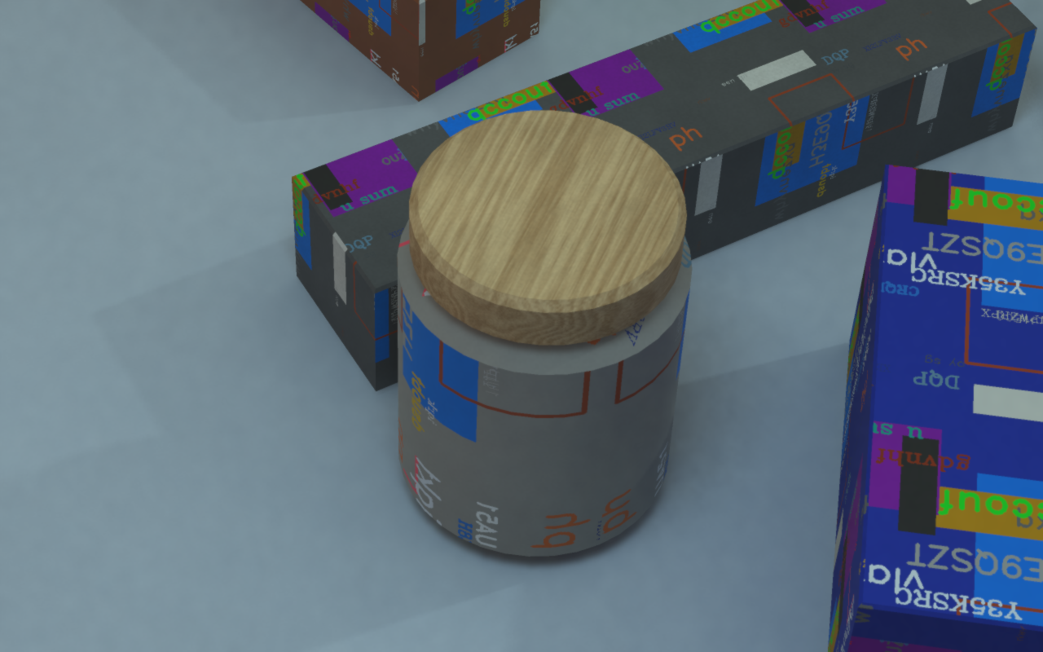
What distance is the jar at pixel (540, 331) from the camera at in cm? Use a full sentence.
The jar at pixel (540, 331) lies at roughly 55.8 cm from the camera.
How much is the distance from the jar at pixel (540, 331) to pixel (403, 74) in cm? Use a full sentence.
From the jar at pixel (540, 331) to pixel (403, 74) it is 18.7 cm.
I'm wondering how far pixel (873, 295) is from pixel (693, 226). [cm] Tell me briefly.
The distance from pixel (693, 226) to pixel (873, 295) is 8.6 cm.
Need to know the nearer one: pixel (873, 295) or pixel (403, 74). Use a full sentence.
When pixel (873, 295) and pixel (403, 74) are compared by distance to the camera, the closer is pixel (873, 295).
What is the depth value of pixel (713, 310) in cm? Tell me briefly.
Measured from the camera, pixel (713, 310) is 68.0 cm away.
Camera distance of pixel (1031, 366) in cm? Tell me briefly.
The distance from the camera to pixel (1031, 366) is 58.1 cm.
distance from camera to pixel (460, 122) in cm? Tell me briefly.
The range from the camera to pixel (460, 122) is 66.6 cm.
